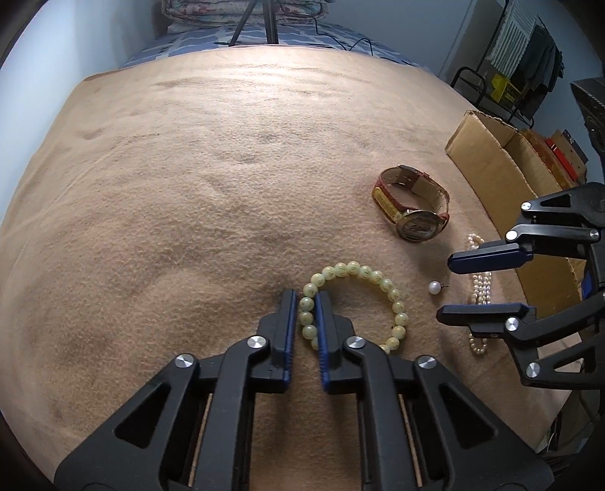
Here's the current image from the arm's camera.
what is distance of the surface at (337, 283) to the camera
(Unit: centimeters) 12.7 centimetres
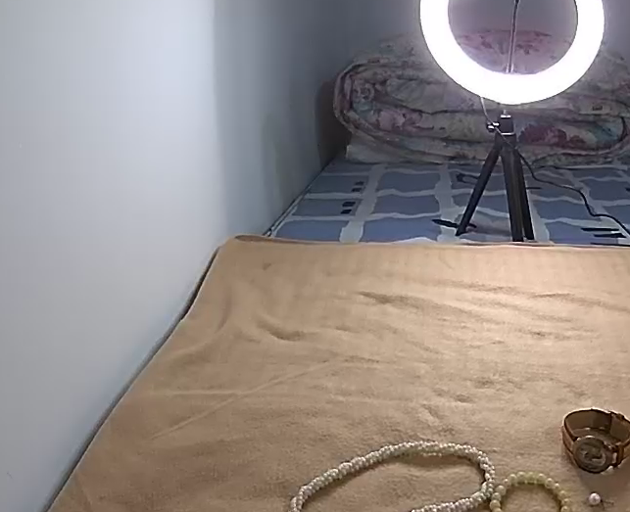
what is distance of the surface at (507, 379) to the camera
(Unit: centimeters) 52.3 centimetres
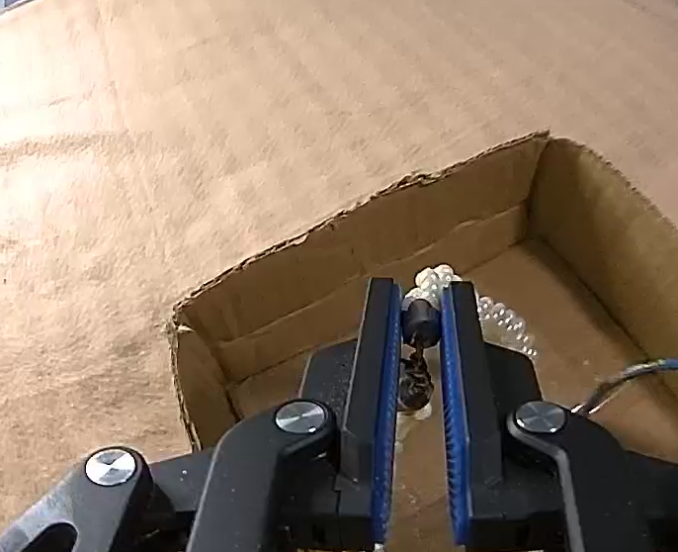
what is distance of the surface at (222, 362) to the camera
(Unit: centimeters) 23.0 centimetres
